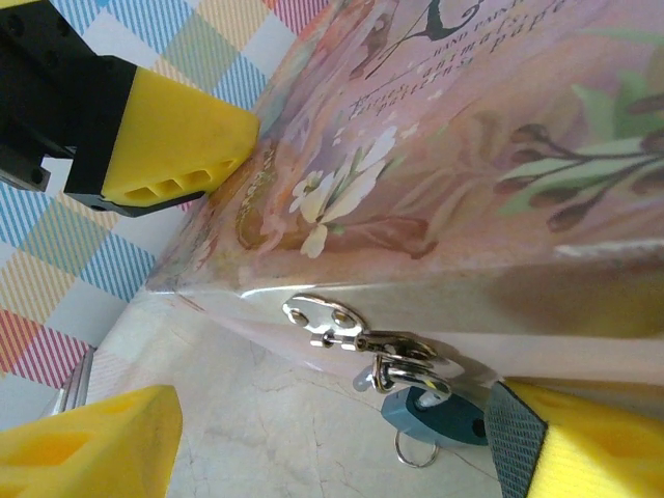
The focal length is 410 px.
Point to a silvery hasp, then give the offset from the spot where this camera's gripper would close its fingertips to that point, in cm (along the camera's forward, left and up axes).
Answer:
[327,316], offset (-1.0, 0.1, 2.2)

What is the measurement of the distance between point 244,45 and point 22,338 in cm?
56.7

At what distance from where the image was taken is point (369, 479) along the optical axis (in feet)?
0.47

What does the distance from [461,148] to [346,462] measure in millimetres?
135

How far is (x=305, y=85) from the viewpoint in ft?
0.52

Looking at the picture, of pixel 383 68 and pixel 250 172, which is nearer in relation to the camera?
pixel 383 68

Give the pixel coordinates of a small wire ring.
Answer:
(412,452)

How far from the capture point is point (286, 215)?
4.00 inches

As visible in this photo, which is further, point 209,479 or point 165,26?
point 165,26

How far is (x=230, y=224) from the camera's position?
0.431 feet

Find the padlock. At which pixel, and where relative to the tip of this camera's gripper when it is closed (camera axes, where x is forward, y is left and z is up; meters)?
(436, 420), offset (0.017, -0.028, -0.011)

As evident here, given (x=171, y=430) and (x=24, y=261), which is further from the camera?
(x=24, y=261)

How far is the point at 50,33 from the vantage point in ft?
0.49

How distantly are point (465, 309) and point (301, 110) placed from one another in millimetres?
106

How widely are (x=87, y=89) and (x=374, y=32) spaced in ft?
0.39

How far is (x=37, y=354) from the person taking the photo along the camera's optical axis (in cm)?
61.9

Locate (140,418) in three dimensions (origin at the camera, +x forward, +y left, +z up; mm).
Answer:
(76, 35, -32)

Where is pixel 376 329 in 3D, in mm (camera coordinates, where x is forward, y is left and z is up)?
(83, -10, -16)

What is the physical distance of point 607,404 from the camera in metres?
0.08

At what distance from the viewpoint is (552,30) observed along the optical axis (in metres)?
0.06
